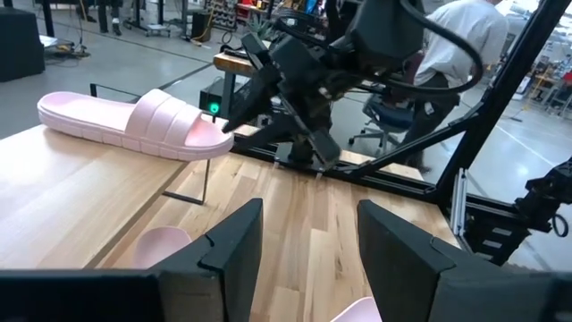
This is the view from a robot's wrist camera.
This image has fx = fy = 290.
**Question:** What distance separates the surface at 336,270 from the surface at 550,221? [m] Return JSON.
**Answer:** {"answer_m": 0.630}

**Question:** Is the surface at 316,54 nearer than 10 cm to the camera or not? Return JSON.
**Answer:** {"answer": false}

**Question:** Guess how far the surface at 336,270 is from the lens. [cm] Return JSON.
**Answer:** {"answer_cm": 47.6}

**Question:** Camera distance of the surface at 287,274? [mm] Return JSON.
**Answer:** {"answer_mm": 447}

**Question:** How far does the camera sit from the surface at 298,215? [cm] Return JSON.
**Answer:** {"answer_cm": 57.9}

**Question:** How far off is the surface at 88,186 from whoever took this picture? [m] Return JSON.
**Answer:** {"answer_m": 0.300}

